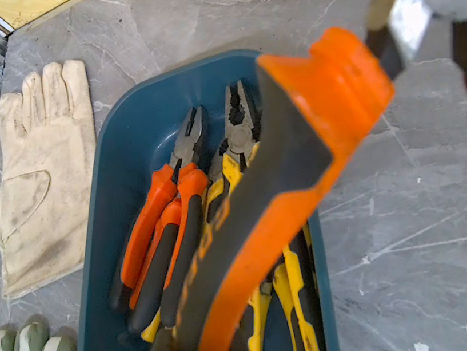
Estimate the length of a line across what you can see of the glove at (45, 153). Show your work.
Actual size ≈ 24.5 cm
Edge pixels: (43, 285), (47, 65)
Size in the image = √((47 - 43)² + (285 - 65)²) = 220 px
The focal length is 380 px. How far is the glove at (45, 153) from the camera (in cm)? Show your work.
Depth = focal length · actual size / size in the image = 380 · 24.5 / 220 = 42.3 cm
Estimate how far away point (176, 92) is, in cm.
31.5
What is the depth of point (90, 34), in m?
0.485
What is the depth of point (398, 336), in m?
0.228
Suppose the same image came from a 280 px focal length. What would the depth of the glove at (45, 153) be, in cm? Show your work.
Depth = focal length · actual size / size in the image = 280 · 24.5 / 220 = 31.2 cm
